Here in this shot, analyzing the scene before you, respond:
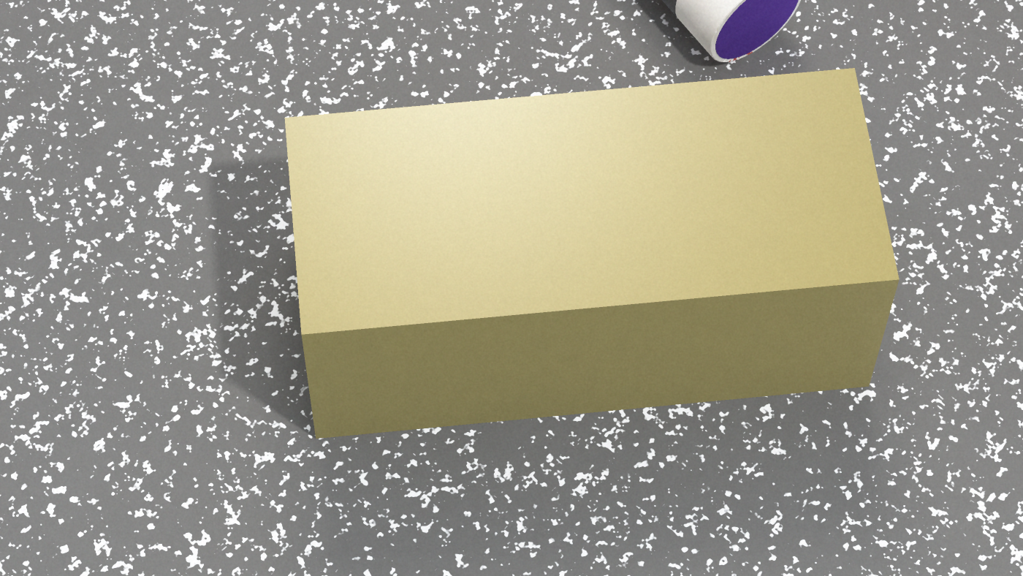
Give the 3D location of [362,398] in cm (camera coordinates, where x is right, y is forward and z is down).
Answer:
(-3.0, 51.4, 2.2)

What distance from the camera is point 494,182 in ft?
1.66

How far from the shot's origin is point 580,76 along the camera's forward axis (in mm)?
572

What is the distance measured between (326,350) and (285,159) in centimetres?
7.9

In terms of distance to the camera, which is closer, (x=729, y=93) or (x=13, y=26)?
(x=729, y=93)

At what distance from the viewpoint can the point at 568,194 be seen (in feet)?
1.65

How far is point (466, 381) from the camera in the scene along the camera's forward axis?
0.51m

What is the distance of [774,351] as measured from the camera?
0.52 m

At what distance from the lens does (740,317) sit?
1.644ft

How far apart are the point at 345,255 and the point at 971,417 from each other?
13.7cm

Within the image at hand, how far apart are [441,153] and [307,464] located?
7.1 centimetres

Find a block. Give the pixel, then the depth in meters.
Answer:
(587, 251), 0.497 meters

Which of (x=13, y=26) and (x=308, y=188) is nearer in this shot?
(x=308, y=188)

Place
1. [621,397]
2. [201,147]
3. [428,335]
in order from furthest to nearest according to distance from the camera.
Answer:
1. [201,147]
2. [621,397]
3. [428,335]

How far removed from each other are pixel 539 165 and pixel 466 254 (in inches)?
0.98

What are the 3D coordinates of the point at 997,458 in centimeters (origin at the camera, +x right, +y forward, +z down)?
(10.1, 52.6, 3.5)

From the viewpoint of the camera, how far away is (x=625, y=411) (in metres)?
0.53

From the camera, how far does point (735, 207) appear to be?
1.648 ft
